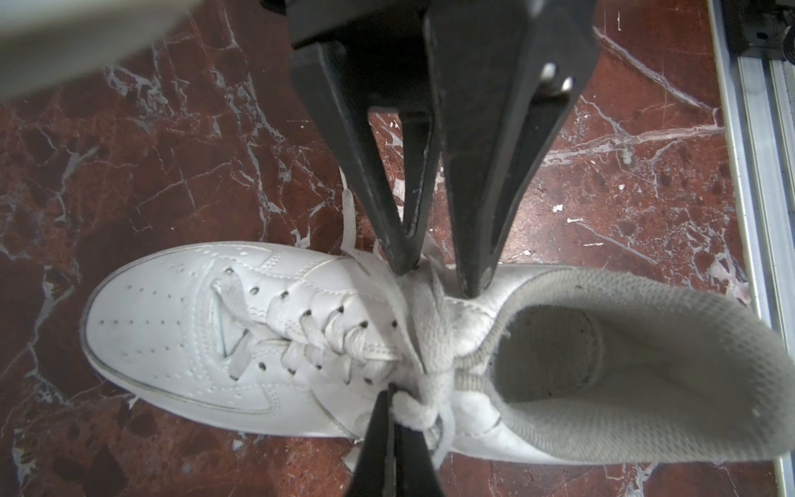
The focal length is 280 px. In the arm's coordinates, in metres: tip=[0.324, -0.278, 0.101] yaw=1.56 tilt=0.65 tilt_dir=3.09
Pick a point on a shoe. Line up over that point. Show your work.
Shoe: pixel (586, 366)
Spot straight below the gripper: (388, 356)
Error right in the picture ≈ 0.114 m
Error up in the picture ≈ -0.002 m
Picture right, in the arm's axes = (cos(yaw), sin(yaw)) = (cos(1.56), sin(1.56)) = (0.011, 1.000)
Picture up, in the arm's axes = (-sin(yaw), cos(yaw)) = (-1.000, 0.011)
Move = error right * picture right + error up * picture up = 0.114 * (0.011, 1.000) + (-0.002) * (-1.000, 0.011) = (0.003, 0.114) m
Goal = tip + move = (0.324, -0.278) + (0.003, 0.114) = (0.327, -0.164) m
Length of the move = sqrt(0.003^2 + 0.114^2) = 0.114 m
Lined up before moving (within 0.02 m)? 0.114 >= 0.02, so no
